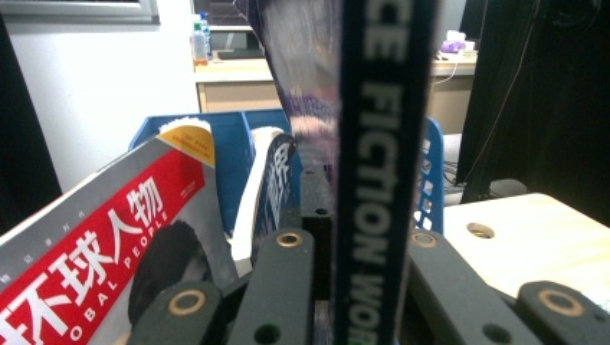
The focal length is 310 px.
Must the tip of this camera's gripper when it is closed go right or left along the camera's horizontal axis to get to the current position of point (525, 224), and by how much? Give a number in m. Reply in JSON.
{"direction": "right", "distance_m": 0.420}

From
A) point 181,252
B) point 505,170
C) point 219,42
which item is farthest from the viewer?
point 219,42

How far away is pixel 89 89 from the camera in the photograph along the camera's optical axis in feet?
4.174

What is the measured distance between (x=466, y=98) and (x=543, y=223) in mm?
1291

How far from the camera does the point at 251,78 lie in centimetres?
138.5

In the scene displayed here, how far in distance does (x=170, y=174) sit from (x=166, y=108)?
1281 millimetres

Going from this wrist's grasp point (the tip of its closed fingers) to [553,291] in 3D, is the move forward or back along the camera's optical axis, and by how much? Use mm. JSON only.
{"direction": "back", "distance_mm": 54}

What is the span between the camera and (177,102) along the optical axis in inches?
54.28

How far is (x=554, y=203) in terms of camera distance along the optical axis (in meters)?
0.669

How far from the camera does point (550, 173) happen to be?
1.503 meters

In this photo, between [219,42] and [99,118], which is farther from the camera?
[219,42]

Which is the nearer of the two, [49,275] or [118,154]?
[49,275]

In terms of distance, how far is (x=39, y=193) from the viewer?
1.133 m

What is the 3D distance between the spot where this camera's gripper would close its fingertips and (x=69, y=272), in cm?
13.7

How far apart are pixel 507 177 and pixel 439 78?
63.7 cm

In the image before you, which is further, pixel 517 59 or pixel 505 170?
pixel 505 170

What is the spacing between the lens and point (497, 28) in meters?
1.321

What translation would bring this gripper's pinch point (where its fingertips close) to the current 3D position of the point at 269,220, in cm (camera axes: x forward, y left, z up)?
(9.4, 3.4, -2.6)

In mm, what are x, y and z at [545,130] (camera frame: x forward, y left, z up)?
(1497, -1170, 202)

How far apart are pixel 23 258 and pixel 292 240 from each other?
129mm

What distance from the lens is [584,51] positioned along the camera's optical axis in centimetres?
128.0

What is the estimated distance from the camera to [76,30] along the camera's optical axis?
1165 millimetres

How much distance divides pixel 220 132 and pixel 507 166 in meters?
1.716

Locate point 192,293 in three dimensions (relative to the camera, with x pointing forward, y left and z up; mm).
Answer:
(61, 22, -24)

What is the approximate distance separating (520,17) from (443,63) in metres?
0.375

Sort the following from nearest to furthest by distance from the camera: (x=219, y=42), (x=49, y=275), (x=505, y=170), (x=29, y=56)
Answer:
(x=49, y=275) < (x=29, y=56) < (x=505, y=170) < (x=219, y=42)

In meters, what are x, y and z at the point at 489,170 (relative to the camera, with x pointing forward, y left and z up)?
(1.583, -0.947, 0.007)
